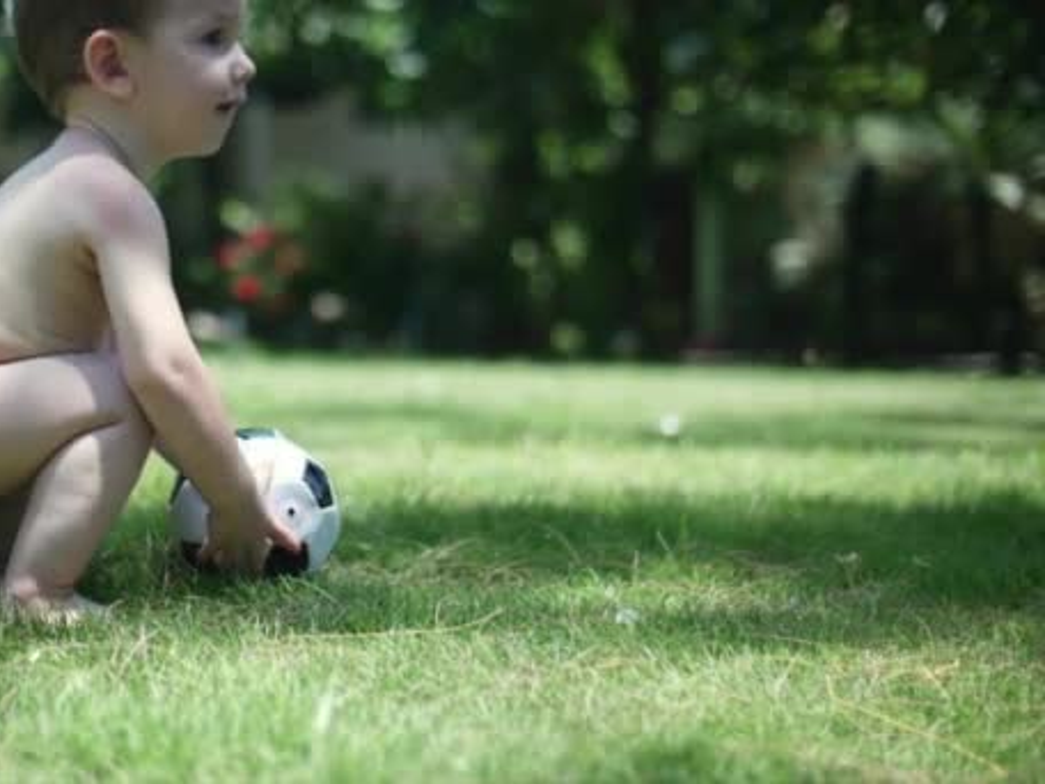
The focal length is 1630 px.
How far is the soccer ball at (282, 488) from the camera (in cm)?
298.6
